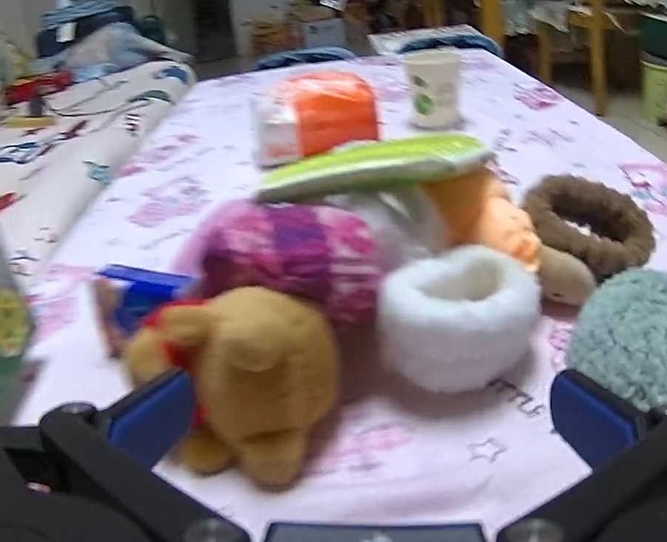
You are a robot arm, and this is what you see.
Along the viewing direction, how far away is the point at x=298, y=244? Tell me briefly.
The point at x=298, y=244 sits about 22.6 cm away.
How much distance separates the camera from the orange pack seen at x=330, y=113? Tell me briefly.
Somewhere near 49.6 cm.
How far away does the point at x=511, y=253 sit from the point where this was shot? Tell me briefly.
Around 25.6 cm.
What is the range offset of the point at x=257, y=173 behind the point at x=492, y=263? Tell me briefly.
By about 27.6 cm.
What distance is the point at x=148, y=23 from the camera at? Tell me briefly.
I'd estimate 175.5 cm.
